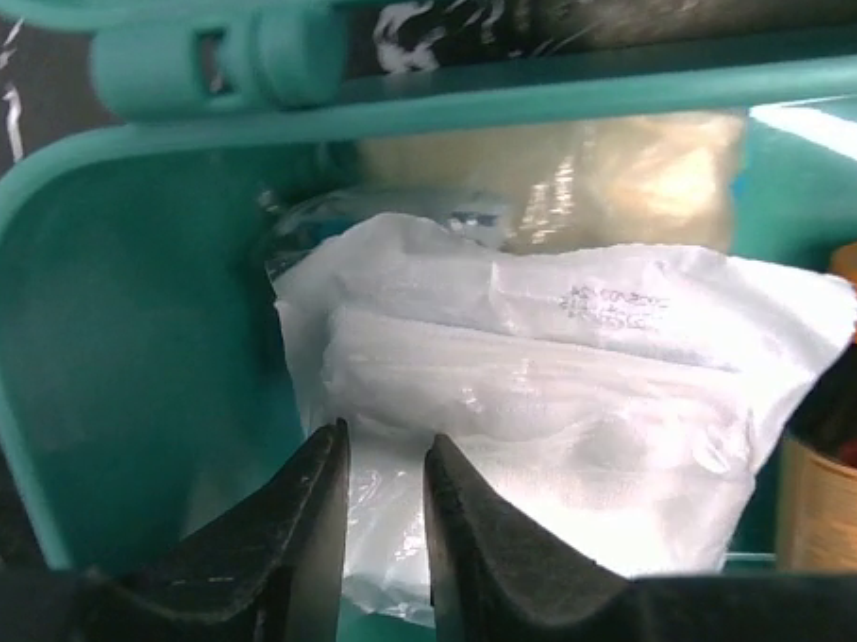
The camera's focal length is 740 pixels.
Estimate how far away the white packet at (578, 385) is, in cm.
14.1
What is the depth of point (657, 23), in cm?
16.5
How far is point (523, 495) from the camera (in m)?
0.151
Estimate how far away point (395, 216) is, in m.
0.139
